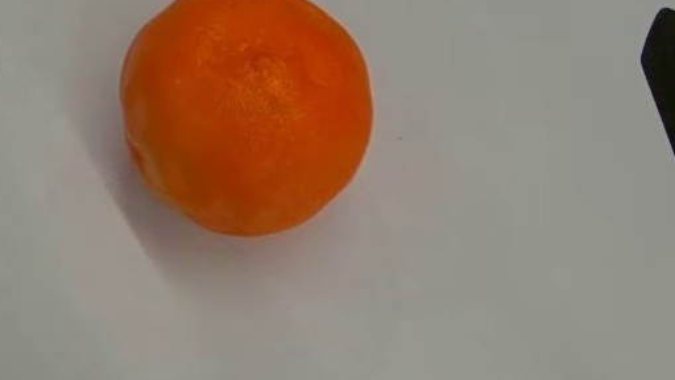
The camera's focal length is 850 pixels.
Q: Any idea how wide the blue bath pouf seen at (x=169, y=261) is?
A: I don't see the blue bath pouf anywhere in the frame.
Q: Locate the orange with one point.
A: (x=245, y=104)
